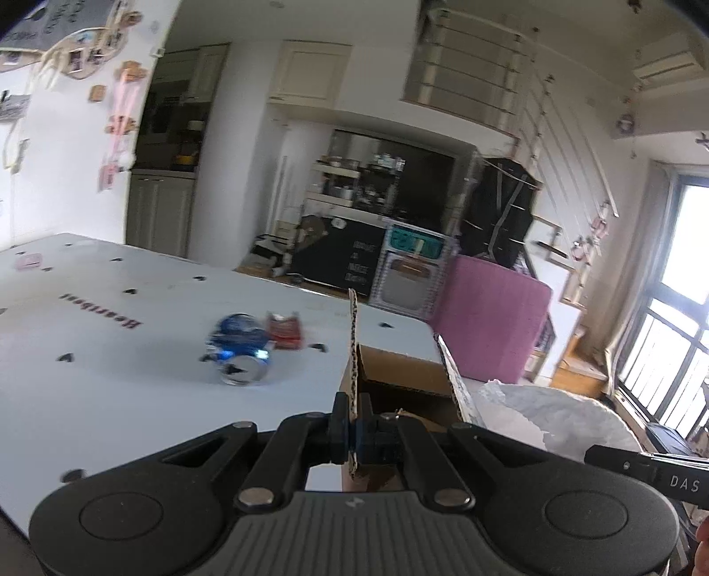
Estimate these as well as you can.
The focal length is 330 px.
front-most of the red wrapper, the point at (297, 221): red wrapper
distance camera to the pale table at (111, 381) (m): 0.3
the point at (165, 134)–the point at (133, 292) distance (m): 2.9
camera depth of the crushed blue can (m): 0.4
